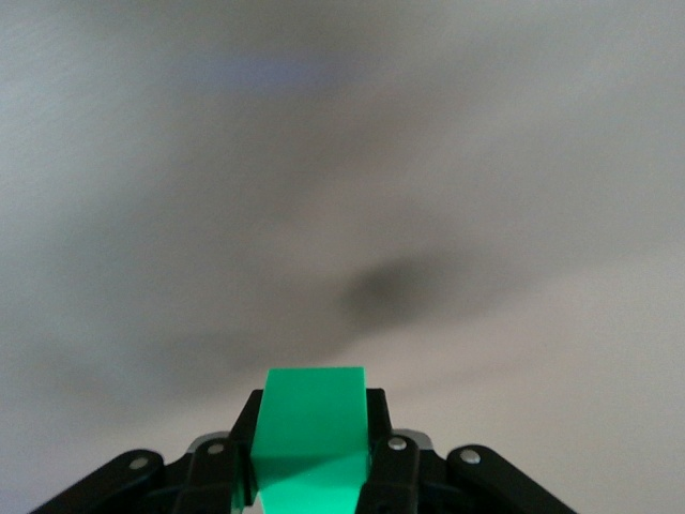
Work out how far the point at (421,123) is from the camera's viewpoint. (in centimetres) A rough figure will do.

Looks like 14 centimetres.

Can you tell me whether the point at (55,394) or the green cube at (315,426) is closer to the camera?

The green cube at (315,426) is in front.

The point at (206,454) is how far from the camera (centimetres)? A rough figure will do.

Estimated at 11 centimetres.

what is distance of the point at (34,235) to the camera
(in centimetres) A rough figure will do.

Looks like 16 centimetres.

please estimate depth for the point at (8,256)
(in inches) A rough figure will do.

About 7 inches.

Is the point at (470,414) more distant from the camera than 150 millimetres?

Yes.

